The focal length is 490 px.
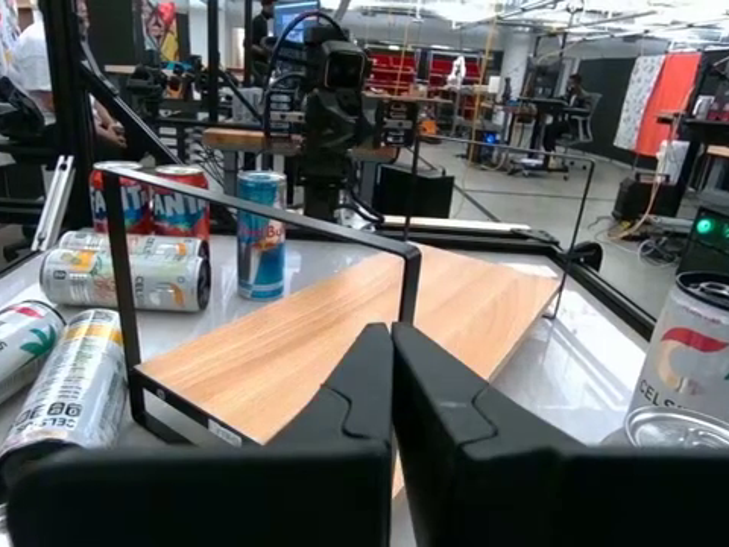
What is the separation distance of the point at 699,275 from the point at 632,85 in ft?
15.684

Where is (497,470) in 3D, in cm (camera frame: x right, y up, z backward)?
(1.4, -2.0, -5.1)

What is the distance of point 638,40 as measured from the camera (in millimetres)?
4315

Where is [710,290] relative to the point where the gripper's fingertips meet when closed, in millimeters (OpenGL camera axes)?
(166, 10, -140)

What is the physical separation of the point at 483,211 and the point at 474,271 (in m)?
2.936

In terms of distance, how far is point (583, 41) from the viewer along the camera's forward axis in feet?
14.199

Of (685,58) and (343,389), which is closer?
(343,389)

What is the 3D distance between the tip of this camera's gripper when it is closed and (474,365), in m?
0.266

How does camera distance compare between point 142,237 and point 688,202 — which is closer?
point 142,237

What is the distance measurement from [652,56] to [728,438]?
4.873 meters

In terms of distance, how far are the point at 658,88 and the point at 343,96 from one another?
4464 millimetres

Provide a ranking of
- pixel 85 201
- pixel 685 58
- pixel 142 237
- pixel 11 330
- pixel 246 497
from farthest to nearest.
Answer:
pixel 685 58 > pixel 85 201 > pixel 142 237 > pixel 11 330 > pixel 246 497

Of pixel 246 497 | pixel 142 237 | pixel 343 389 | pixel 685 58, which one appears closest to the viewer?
pixel 246 497

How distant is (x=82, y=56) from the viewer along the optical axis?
67.6 centimetres

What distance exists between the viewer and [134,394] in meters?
0.335

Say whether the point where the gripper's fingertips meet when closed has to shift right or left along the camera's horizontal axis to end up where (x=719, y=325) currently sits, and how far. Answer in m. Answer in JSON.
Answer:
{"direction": "right", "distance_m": 0.157}

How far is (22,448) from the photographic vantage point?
0.245m

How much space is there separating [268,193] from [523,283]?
0.283 meters

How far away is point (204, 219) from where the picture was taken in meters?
0.612

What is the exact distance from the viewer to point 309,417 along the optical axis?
65 millimetres

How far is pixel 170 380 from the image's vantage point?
0.318 m

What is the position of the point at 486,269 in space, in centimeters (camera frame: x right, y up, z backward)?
(13.3, 0.4, -54.3)

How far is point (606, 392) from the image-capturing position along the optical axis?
43.0cm

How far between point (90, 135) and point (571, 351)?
2.361 feet

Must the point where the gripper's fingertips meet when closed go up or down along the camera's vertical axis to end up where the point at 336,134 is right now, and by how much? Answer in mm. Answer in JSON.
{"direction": "up", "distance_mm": 177}

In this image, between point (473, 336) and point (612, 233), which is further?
point (612, 233)

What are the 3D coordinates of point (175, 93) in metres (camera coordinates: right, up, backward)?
(-1.054, 1.003, -2.661)
